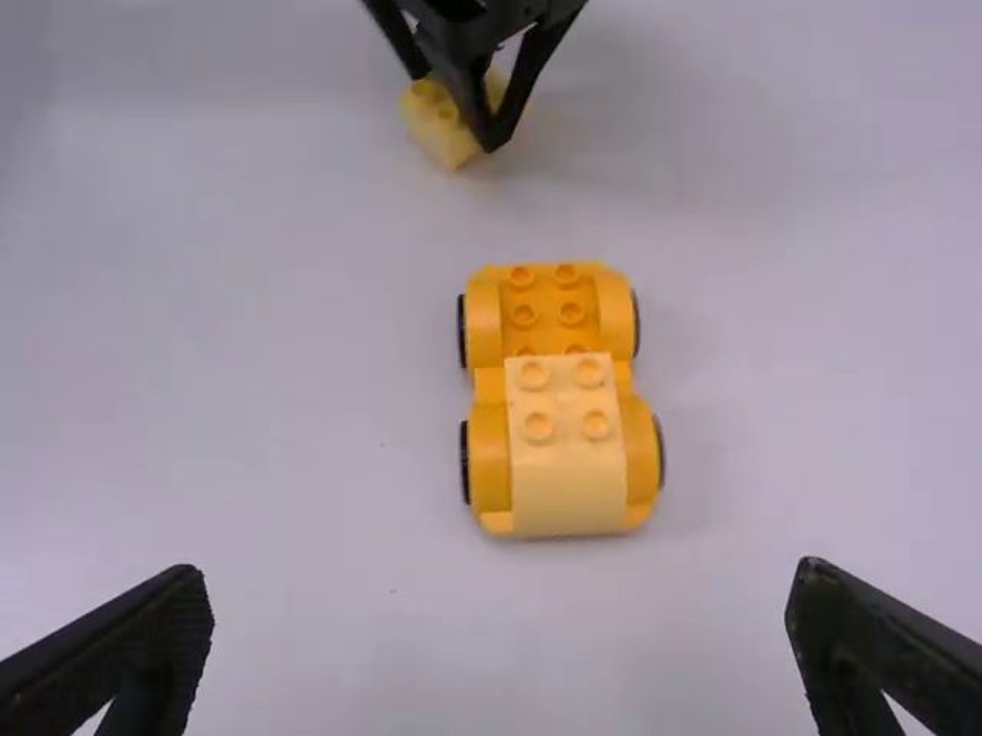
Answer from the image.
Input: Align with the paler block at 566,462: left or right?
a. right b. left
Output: a
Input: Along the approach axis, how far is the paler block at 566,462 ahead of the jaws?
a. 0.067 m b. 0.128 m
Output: a
